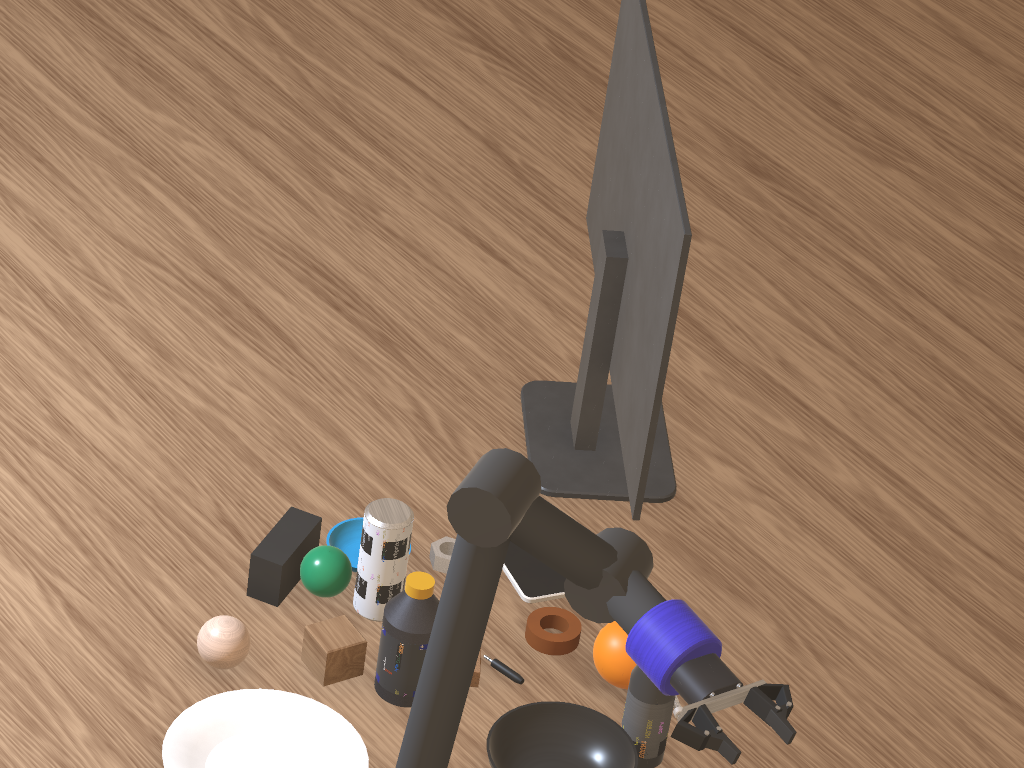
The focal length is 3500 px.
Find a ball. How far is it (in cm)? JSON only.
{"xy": [325, 571], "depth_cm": 376.8}
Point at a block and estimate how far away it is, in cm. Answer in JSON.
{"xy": [282, 556], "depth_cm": 376.1}
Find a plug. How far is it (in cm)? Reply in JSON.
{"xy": [505, 670], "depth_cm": 372.8}
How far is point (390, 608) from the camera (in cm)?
363.1
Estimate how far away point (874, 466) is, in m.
4.131
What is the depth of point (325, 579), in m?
3.768
